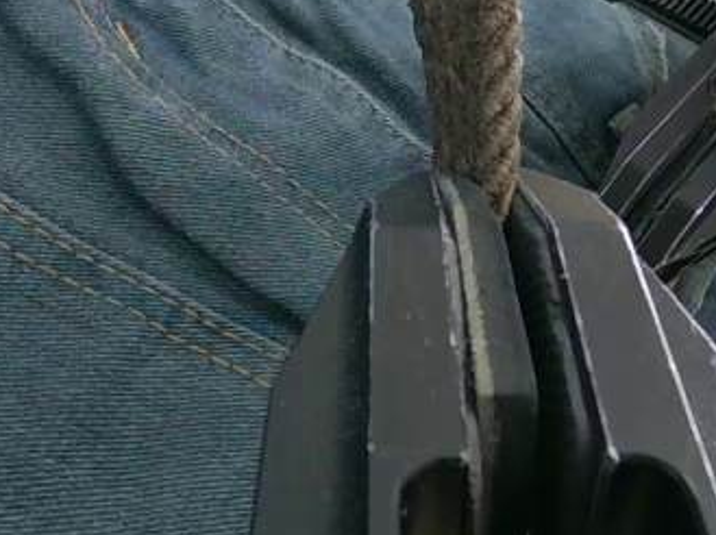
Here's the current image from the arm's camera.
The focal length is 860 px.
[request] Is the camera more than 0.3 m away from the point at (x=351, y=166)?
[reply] No
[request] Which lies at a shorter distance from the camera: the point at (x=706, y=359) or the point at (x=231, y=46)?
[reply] Looks like the point at (x=706, y=359).
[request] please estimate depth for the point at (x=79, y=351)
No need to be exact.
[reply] Close to 0.16 m.
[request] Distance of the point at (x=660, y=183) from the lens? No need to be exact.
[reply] It's 0.20 m away.
